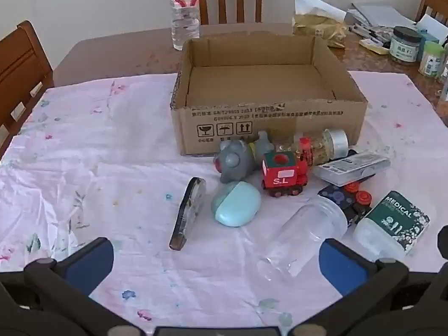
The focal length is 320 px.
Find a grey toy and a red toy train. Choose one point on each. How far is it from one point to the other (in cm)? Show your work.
Grey toy: pixel (237, 159), depth ≈ 36.9 cm
Red toy train: pixel (285, 173), depth ≈ 34.1 cm
Difference in the image plane ≈ 5.2 cm
Depth difference = 36.9 - 34.1 = 2.8 cm
Distance = √(difference in the image plane² + depth difference²) = √(5.2² + 2.8²) = 5.9 cm
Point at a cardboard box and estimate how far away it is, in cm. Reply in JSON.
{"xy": [240, 84], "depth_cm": 53.4}
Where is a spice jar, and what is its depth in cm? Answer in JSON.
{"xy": [405, 43], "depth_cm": 59.2}
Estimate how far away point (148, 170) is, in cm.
40.6
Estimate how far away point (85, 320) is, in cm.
6.1
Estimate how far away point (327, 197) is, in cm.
33.1
